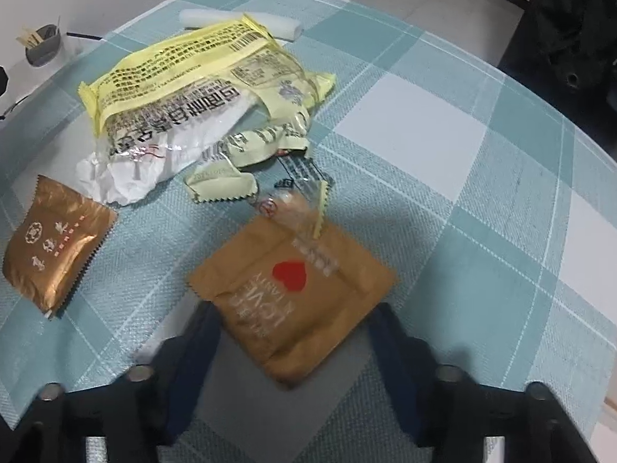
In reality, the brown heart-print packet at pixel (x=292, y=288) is 61mm wide.
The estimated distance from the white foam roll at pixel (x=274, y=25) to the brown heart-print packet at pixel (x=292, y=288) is 177mm.
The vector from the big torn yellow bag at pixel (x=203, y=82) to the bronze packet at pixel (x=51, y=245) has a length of 115mm.
